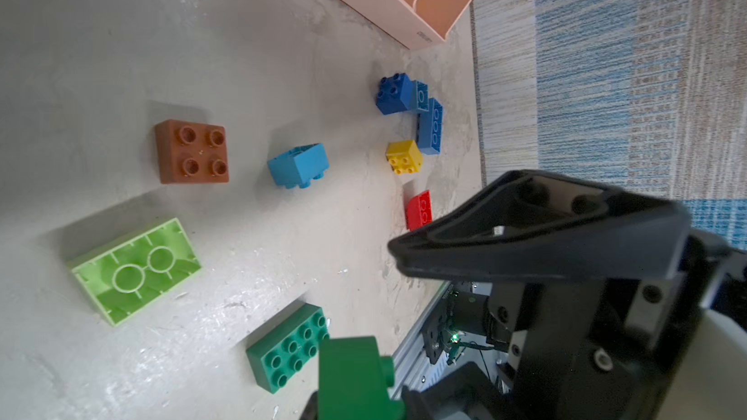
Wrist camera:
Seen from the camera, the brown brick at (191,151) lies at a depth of 0.168 meters.
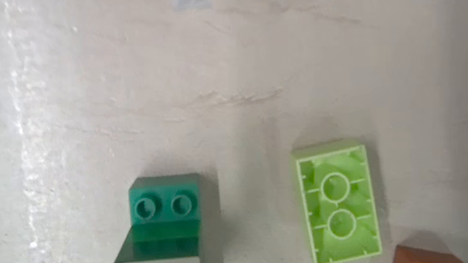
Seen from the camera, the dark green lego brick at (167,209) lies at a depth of 0.195 meters.
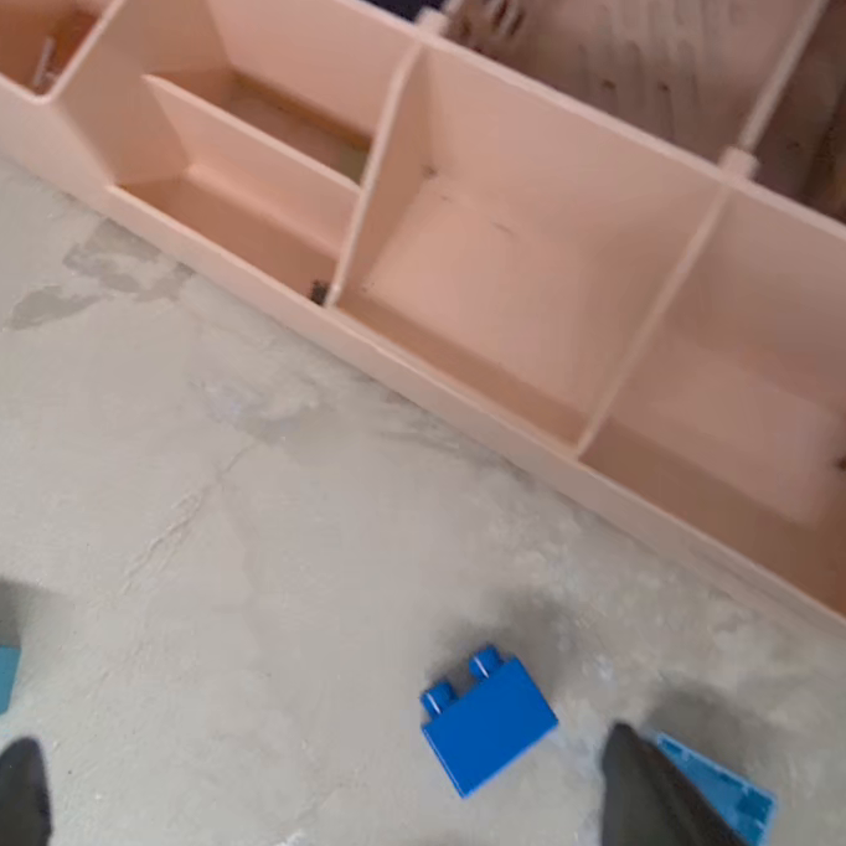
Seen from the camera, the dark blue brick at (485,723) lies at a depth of 0.220 meters.
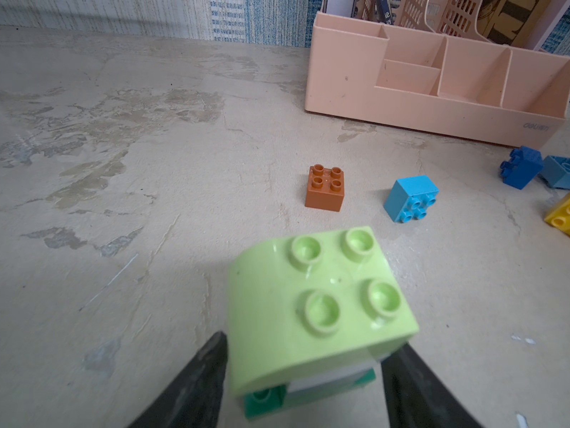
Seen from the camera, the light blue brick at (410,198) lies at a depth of 0.186 meters.
